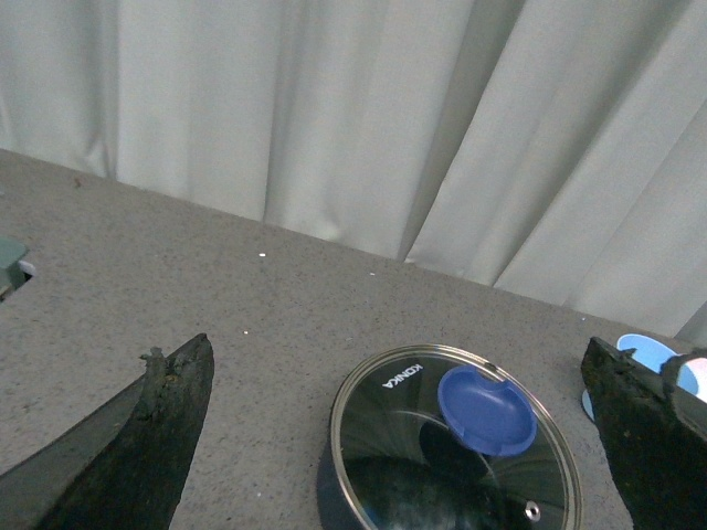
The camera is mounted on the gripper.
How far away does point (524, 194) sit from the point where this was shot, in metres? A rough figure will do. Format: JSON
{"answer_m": 0.53}
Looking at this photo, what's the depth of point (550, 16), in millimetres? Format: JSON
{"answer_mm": 392}
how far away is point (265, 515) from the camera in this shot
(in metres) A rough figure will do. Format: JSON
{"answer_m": 0.31}
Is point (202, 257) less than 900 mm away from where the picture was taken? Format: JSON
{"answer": true}
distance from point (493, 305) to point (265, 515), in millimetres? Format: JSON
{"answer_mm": 378}
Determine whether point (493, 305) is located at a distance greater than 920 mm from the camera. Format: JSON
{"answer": false}
